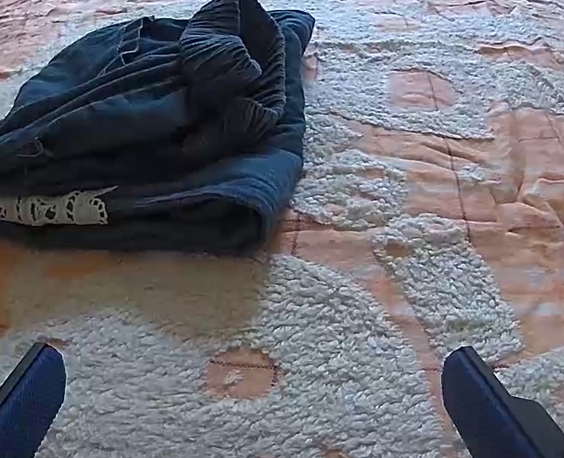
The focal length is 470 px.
line length the surface at column 449, row 269 to the surface at column 461, row 22: 11.6 inches.
depth of the surface at column 332, row 105: 11.4 inches.
more distant of the surface at column 325, row 130 / the surface at column 449, row 269: The surface at column 325, row 130.
the surface at column 404, row 133 depth: 10.4 inches.
the surface at column 461, row 22 range from camera: 14.9 inches.
point-to-point distance the surface at column 325, row 130–the surface at column 79, row 393: 7.7 inches.
